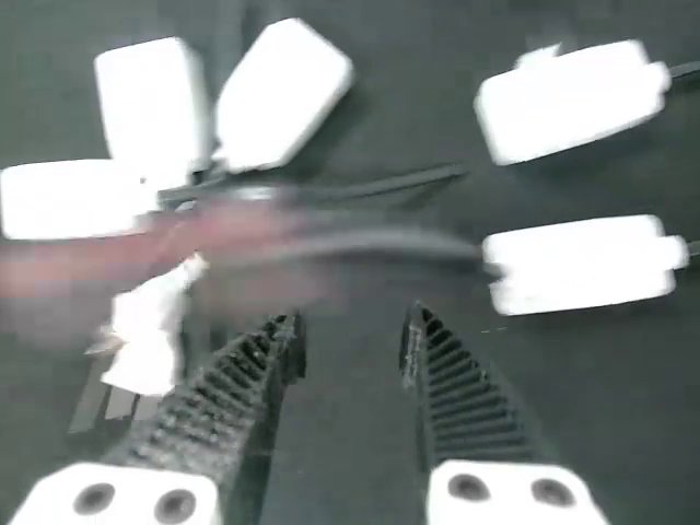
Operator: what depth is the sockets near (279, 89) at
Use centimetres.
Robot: 17.8 cm.
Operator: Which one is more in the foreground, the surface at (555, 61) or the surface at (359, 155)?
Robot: The surface at (555, 61).
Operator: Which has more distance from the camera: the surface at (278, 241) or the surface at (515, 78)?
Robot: The surface at (278, 241).
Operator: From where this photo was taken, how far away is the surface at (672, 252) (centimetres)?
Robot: 17.7 cm.
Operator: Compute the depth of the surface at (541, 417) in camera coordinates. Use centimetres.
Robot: 18.5 cm.
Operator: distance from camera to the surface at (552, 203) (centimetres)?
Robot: 18.5 cm.
